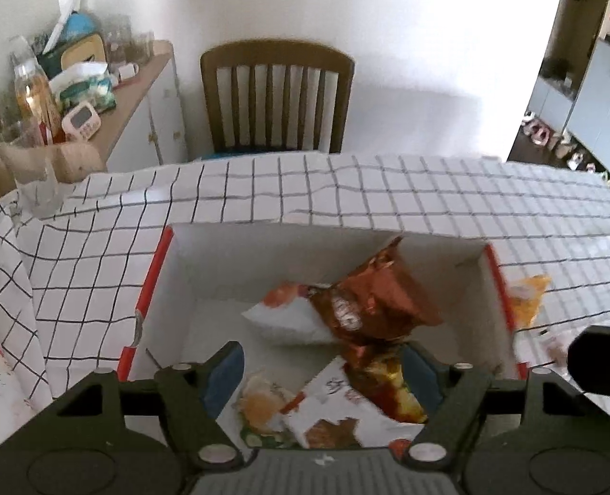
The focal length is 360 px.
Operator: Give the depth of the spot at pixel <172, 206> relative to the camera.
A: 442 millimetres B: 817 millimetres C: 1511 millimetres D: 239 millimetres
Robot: A
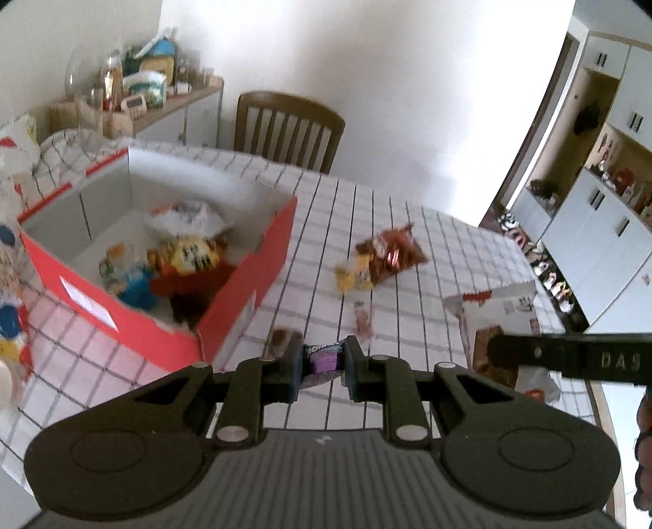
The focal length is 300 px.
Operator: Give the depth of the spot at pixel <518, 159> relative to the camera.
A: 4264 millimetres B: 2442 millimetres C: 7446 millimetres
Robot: B
